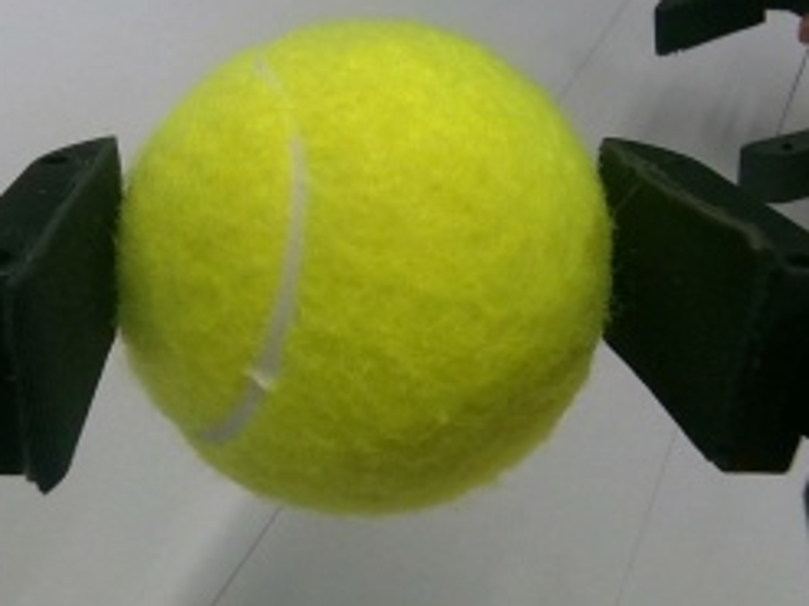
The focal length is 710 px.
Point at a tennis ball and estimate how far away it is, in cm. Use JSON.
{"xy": [365, 221], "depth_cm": 8.1}
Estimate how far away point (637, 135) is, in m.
0.322
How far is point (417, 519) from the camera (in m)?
0.202
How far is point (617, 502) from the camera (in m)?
0.216
